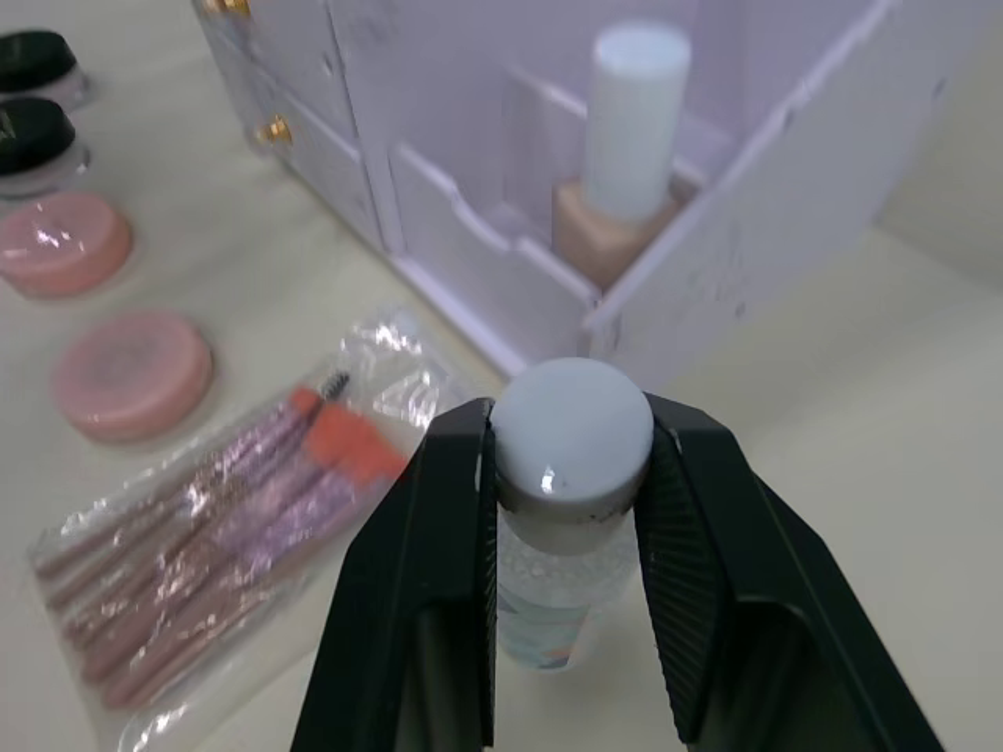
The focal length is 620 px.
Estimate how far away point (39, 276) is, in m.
0.274
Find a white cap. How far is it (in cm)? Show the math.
Pixel: (643, 55)
Opposite edges: (590, 113), (676, 128)
Apparent size = sqrt((676 - 590)^2 + (128 - 113)^2) = 87 px
Actual size: about 2.2 cm
Depth = focal length * actual size / apparent size = 620 * 2.2 / 87 = 15.7 cm
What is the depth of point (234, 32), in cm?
25.7
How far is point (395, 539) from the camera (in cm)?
6.5
